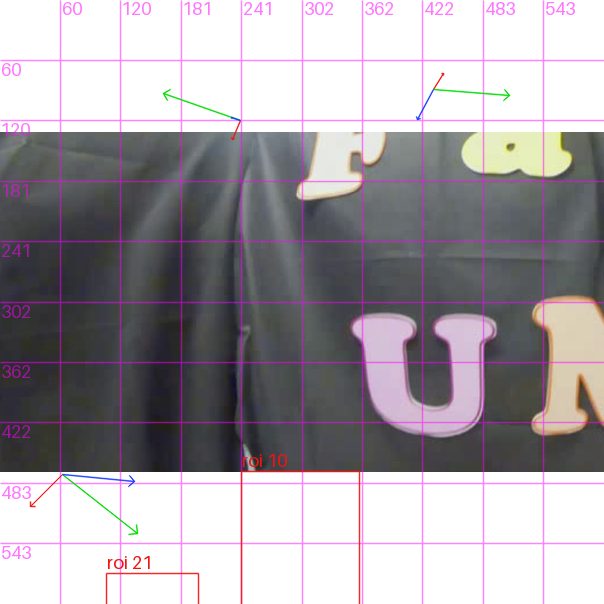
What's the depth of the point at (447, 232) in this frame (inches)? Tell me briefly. Roughly 29.7 inches.
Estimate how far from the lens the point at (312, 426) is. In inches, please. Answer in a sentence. It's about 36.3 inches away.
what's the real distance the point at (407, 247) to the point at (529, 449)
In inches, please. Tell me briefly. roughly 22.6 inches
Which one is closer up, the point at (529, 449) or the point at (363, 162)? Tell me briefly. Closer: the point at (529, 449)
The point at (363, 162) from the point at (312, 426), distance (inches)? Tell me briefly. About 30.0 inches.
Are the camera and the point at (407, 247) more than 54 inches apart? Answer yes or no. no
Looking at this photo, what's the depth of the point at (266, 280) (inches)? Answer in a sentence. It's about 39.6 inches away.
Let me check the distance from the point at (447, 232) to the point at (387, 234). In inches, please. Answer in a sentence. They're about 5.4 inches apart.
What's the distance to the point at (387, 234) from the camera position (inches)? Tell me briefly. Maybe 32.8 inches.
